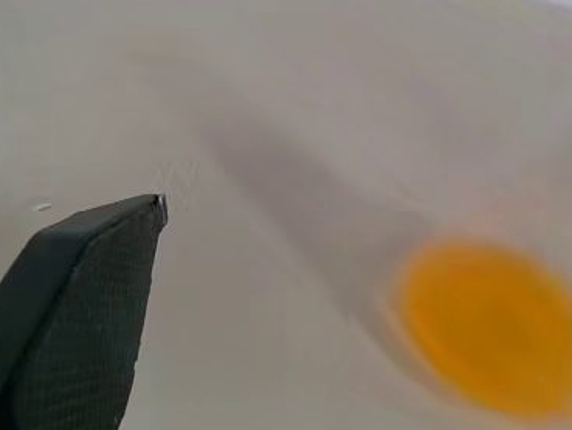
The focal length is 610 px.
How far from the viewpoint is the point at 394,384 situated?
250 millimetres

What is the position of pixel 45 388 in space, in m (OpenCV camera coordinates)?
(-0.024, 0.018, 0.065)

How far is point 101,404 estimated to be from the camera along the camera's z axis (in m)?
0.078

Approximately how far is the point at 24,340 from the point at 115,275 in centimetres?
2.2

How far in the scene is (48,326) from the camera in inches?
2.57

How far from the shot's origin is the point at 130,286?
0.090 m

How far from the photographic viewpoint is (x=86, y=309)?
74 mm

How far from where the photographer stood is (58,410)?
68 mm

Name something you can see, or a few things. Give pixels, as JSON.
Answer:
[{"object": "orange pool", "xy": [501, 326]}]

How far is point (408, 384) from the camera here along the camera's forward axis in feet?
0.822

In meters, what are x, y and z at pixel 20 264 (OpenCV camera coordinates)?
(-0.030, 0.006, 0.073)

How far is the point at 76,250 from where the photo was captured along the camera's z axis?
0.074 meters
